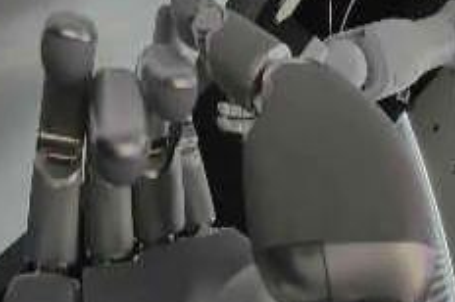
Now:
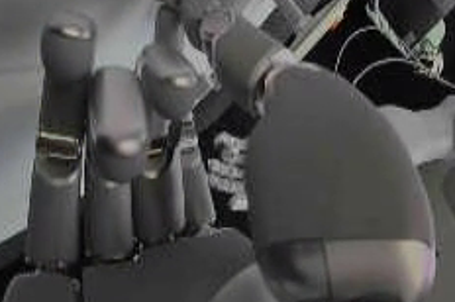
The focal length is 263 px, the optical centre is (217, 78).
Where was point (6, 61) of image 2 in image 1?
[10, 33]
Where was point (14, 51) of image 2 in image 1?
[15, 22]
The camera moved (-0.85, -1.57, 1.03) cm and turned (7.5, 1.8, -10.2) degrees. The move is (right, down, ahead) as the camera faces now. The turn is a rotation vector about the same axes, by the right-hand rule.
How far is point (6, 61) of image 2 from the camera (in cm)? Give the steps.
Match in image 1: (10, 33)
Lens distortion: too large to triangulate
Estimated depth ≈ 9.1 cm
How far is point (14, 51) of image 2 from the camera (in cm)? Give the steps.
Match in image 1: (15, 22)
Lens distortion: too large to triangulate
Estimated depth ≈ 9.1 cm
